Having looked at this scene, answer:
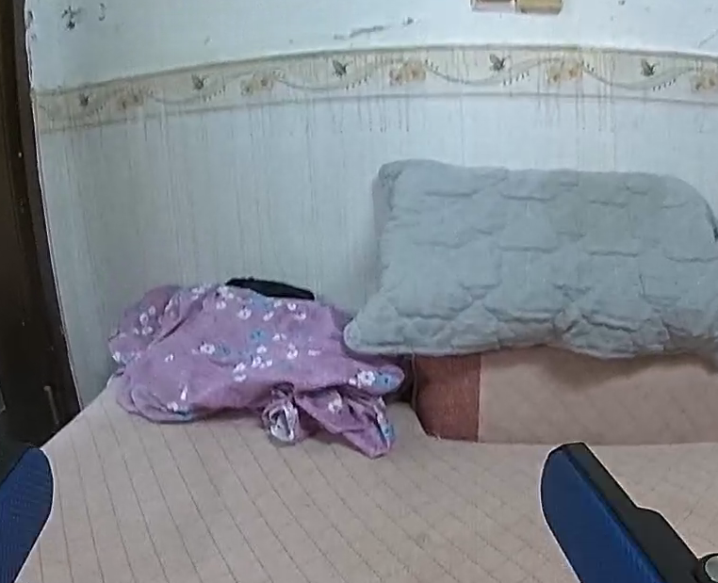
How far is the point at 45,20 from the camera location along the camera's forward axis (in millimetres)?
1080

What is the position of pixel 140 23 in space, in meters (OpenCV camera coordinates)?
(-0.451, -0.572, 1.064)

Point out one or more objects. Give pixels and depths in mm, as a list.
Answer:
- purple garment [238, 353]: 902 mm

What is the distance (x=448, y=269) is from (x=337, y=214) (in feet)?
1.202

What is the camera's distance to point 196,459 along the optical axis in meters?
0.761

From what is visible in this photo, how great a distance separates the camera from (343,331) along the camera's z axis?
90.5cm

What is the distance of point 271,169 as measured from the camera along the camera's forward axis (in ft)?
3.685

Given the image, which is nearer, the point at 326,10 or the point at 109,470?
the point at 109,470

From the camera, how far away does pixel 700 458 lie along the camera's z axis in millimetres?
747

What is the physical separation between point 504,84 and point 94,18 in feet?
2.885

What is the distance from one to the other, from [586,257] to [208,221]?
0.758 m

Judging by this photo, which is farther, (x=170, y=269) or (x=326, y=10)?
(x=170, y=269)

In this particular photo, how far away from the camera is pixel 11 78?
1003 mm

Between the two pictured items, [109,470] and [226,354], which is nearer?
[109,470]

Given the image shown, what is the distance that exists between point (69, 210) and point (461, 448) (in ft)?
3.309

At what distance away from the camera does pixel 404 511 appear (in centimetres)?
68.0

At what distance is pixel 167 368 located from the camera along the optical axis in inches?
35.65

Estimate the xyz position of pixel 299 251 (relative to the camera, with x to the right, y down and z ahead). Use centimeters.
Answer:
(-12.1, -8.0, 116.8)
